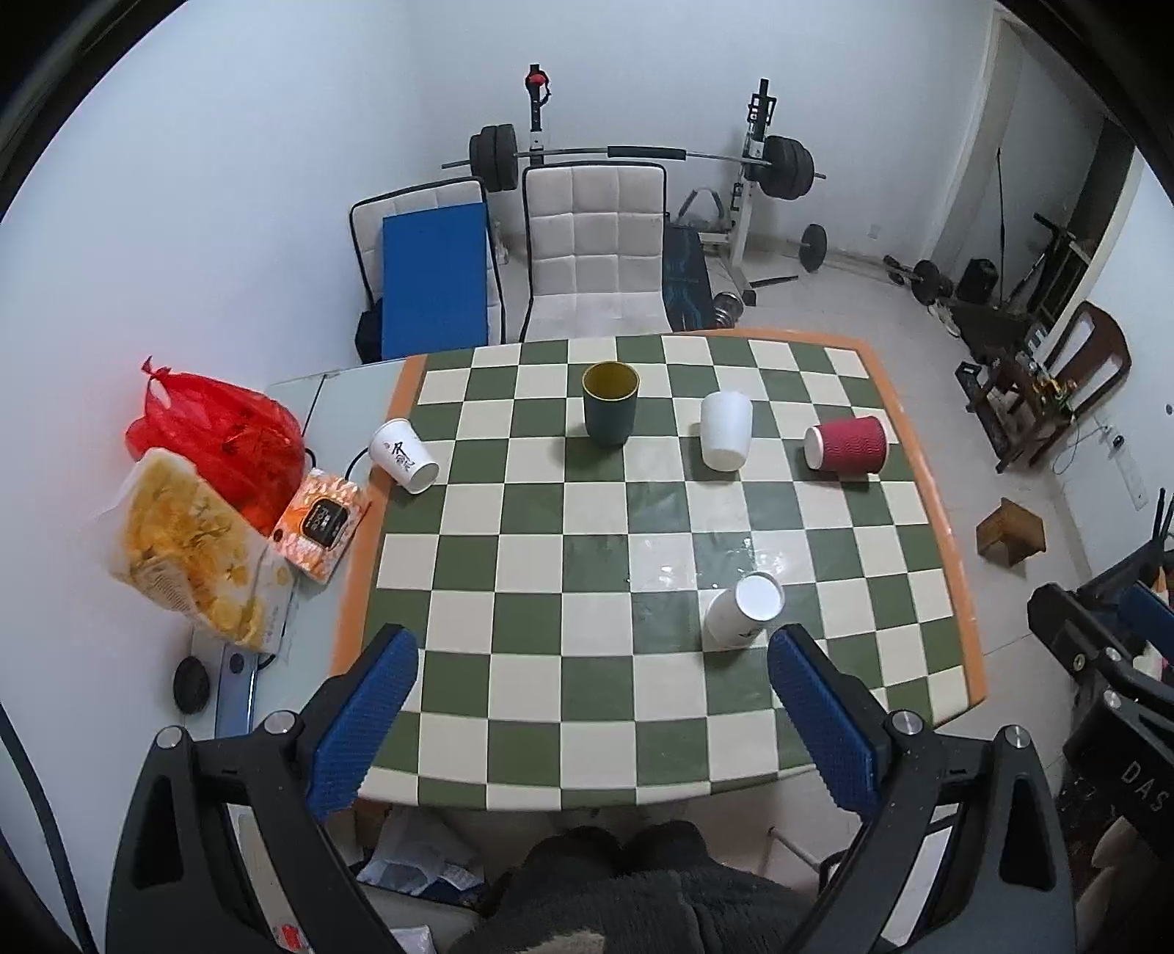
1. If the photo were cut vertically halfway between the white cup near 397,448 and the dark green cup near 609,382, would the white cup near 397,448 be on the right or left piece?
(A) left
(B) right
A
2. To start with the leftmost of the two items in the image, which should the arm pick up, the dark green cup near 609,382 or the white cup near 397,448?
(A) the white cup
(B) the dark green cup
A
